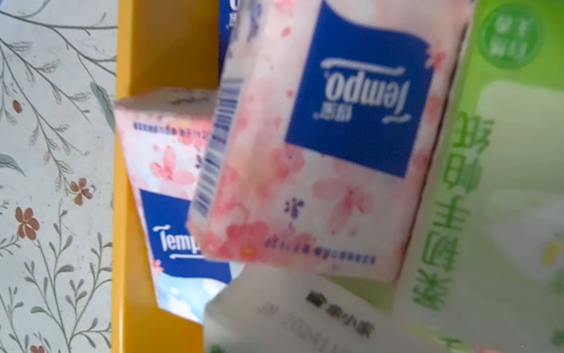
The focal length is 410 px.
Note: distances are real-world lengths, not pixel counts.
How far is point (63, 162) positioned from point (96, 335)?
9.3cm

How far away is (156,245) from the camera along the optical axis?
5.36 inches

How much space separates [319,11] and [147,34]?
0.267 feet

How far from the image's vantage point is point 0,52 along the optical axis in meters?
0.246

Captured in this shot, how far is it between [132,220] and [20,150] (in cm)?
14.7

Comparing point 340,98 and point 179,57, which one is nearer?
point 340,98

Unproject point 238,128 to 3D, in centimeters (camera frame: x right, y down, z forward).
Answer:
(-0.8, -0.9, 8.0)

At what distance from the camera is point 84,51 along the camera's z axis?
0.225m

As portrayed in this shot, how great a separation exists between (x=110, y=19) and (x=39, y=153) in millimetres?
83

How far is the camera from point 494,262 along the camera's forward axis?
0.082 metres

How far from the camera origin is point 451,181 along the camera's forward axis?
0.084 meters

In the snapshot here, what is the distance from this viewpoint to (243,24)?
0.087m

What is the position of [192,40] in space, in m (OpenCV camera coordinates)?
(-0.033, -0.048, 0.157)

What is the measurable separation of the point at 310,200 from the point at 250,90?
0.080 feet

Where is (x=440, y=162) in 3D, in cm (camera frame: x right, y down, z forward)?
(3.4, -0.3, 8.5)

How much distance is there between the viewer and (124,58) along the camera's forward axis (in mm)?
137

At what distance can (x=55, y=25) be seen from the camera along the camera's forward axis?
23.0cm

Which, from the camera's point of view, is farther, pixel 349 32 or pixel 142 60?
pixel 142 60

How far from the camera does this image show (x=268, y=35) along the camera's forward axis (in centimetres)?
7.8

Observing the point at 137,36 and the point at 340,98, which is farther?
the point at 137,36

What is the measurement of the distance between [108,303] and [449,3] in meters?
0.222
